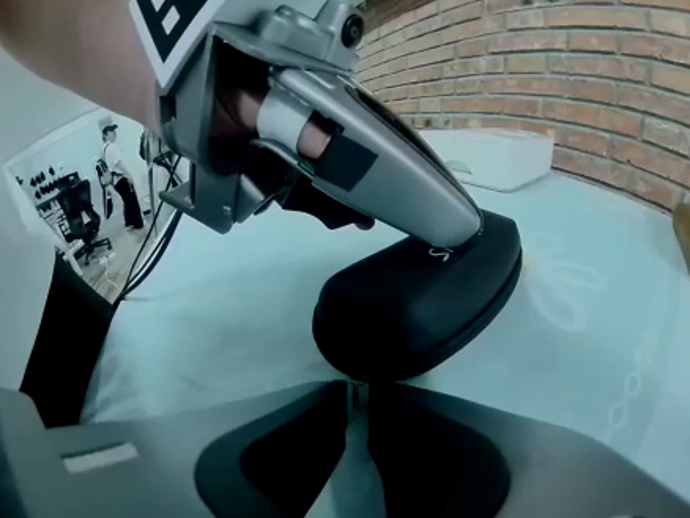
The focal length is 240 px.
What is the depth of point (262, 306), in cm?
17.7
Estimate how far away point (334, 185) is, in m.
0.096
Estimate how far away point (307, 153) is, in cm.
9.2
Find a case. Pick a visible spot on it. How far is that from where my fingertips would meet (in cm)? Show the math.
Where the fingertips would meet: at (342, 378), depth ≈ 10.7 cm
Case: at (418, 293), depth ≈ 9.9 cm
Ahead = object depth - fingertip depth = 9.9 - 10.7 = -0.8 cm
Right of the fingertips ≈ 3.3 cm
Down from the fingertips ≈ -4.1 cm
Distance = √(ahead² + right² + down²) = √((-0.8)² + 3.3² + (-4.1)²) = 5.3 cm
